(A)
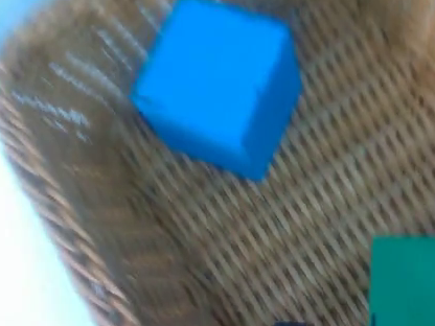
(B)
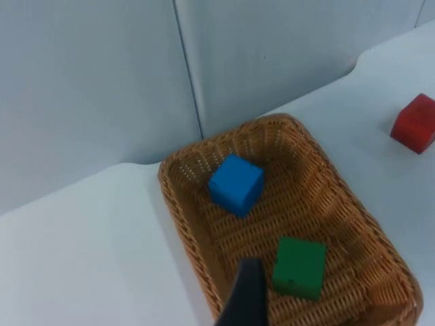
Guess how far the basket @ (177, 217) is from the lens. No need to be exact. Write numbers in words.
forty-seven centimetres
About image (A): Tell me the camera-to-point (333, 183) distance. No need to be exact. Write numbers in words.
twenty-eight centimetres
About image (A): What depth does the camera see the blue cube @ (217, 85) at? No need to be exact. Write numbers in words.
twenty-five centimetres
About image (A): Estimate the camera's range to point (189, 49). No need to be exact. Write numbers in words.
twenty-six centimetres
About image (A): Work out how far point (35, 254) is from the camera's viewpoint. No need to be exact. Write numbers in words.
thirty-two centimetres
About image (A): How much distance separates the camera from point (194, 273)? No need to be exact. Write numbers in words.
twenty-eight centimetres
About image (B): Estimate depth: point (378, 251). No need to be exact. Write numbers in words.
forty-four centimetres
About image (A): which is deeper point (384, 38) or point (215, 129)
point (384, 38)
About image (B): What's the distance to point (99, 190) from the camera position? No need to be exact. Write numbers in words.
fifty-eight centimetres
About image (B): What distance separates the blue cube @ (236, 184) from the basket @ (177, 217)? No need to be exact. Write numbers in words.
eight centimetres
